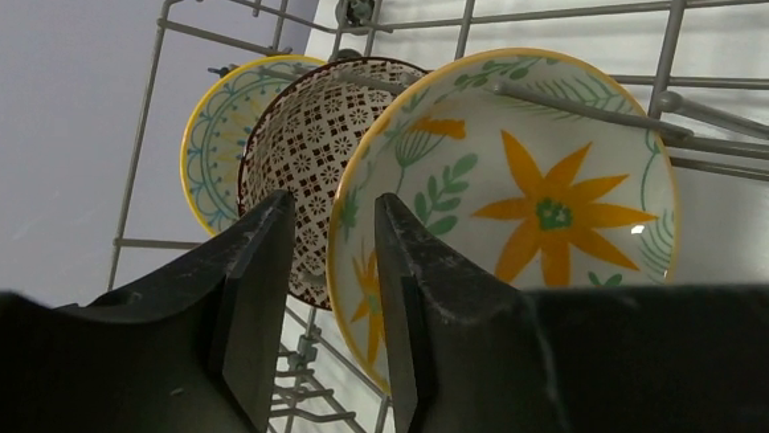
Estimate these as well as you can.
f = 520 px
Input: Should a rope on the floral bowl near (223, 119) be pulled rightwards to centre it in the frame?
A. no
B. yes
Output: B
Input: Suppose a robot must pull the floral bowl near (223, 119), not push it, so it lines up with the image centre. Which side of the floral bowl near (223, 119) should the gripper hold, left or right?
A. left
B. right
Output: B
